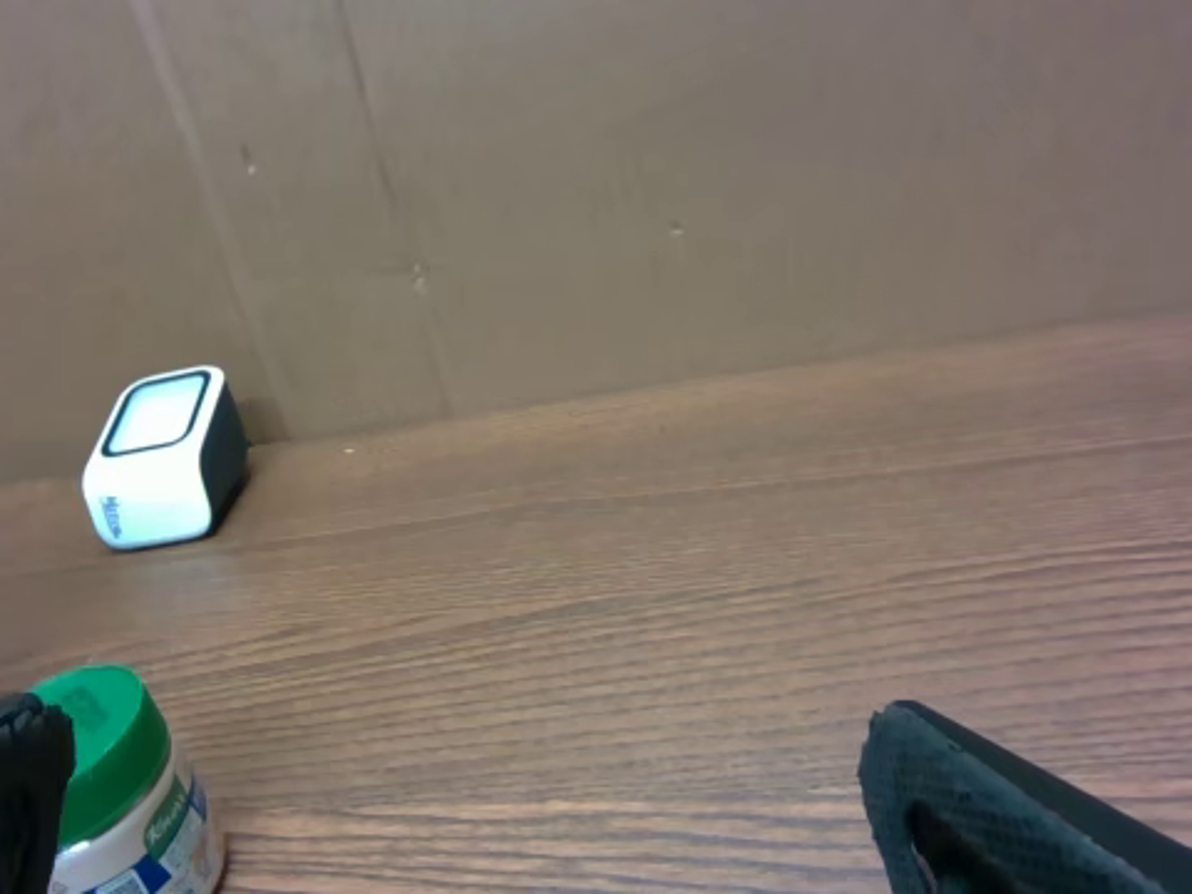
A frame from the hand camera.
[request] With the green-lidded jar as the destination, does the white barcode scanner travel closer to the camera or farther from the camera?
[reply] Closer.
[request] Robot gripper fingers open to 60 millimeters: is the white barcode scanner narrow enough to fit between them?
[reply] Nope.
[request] When the green-lidded jar is moved to the white barcode scanner, is the motion up or down in the image?
[reply] Up.
[request] Toward which side of the image, left or right, must the white barcode scanner move to be horizontally centred?
[reply] Right.
[request] Which way, right or left, should the green-lidded jar be shifted to be centred horizontally in the image?
[reply] Right.
